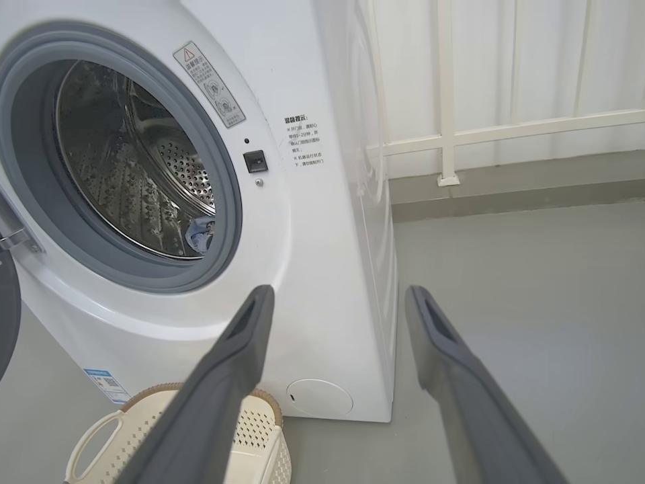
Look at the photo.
Of the point at (22, 237) and the point at (173, 64), the more distant from the viewpoint is the point at (22, 237).
Of the point at (92, 327) and the point at (291, 151), the more distant from the viewpoint is the point at (92, 327).
The z-distance from the camera to the point at (69, 271) is fifty-two centimetres.
From the lens, the point at (68, 197) is about fifty-one centimetres away.
In this image, the depth of the point at (311, 442) is roughly fifty-five centimetres.
